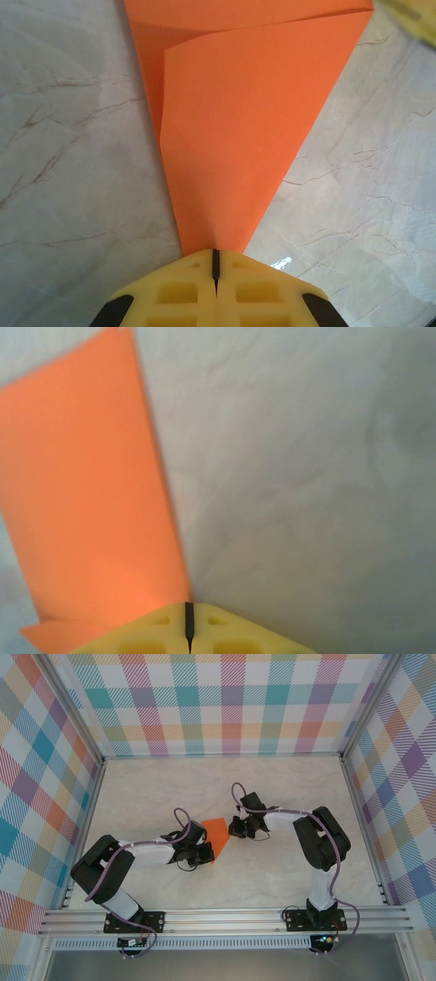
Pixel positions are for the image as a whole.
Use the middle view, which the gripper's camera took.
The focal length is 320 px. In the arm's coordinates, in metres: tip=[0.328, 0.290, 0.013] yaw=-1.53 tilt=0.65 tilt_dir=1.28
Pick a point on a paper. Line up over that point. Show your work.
Paper: pixel (82, 482)
Spot straight below the gripper: (196, 616)
Offset right in the image ≈ -0.046 m
Offset up in the image ≈ 0.036 m
Image right, in the arm's axes = (cos(yaw), sin(yaw)) = (cos(-1.53), sin(-1.53)) = (0.041, -0.999)
Image up, in the arm's axes = (-sin(yaw), cos(yaw)) = (0.999, 0.041)
Move = offset right · image right + offset up · image up = -0.046 · (0.041, -0.999) + 0.036 · (0.999, 0.041) = (0.034, 0.047) m
Goal = tip + move = (0.328, 0.290) + (0.034, 0.047) = (0.362, 0.337) m
Length of the move = √(0.034² + 0.047²) = 0.058 m
Already lined up (within 0.02 m)? 0.058 ≥ 0.02, so no
